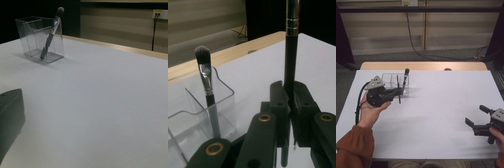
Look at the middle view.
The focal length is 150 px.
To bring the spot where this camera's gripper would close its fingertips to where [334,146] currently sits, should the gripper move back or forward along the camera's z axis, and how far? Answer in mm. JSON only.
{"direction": "back", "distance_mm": 63}

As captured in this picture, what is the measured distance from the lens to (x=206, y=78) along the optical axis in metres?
0.223

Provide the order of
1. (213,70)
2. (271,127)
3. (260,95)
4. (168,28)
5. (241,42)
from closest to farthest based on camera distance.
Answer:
(271,127)
(213,70)
(260,95)
(168,28)
(241,42)

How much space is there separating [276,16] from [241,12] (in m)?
0.537

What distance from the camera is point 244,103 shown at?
1.018 ft

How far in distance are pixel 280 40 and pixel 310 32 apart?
67.0cm

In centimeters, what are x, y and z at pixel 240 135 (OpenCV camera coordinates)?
(-1.8, 8.5, 25.6)

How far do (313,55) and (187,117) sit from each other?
42.6 centimetres

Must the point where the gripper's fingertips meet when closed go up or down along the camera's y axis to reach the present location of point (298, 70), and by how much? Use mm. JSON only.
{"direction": "up", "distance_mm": 43}

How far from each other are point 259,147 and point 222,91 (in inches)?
7.21

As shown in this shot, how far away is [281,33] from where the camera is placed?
0.661 meters

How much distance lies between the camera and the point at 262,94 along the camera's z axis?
331 millimetres

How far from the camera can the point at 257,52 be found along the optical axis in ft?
1.559

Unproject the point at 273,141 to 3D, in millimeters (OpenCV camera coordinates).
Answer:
(8, 21, 55)

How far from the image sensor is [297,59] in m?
0.452

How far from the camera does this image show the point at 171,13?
1.296 metres

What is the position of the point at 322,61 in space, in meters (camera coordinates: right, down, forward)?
(0.220, -0.071, 0.445)

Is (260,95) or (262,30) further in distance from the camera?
(262,30)

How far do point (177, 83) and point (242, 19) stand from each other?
1.750 metres

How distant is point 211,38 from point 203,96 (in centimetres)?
183.1

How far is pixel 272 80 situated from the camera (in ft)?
1.210

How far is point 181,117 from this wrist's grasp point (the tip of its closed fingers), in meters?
0.117

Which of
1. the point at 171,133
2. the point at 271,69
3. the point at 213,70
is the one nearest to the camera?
the point at 171,133

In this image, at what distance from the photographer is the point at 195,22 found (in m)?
1.451

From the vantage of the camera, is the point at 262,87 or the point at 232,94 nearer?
the point at 232,94

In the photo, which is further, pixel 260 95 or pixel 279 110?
pixel 260 95

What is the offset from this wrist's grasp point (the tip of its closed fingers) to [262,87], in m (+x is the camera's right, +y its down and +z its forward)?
(-0.001, 0.000, 0.241)
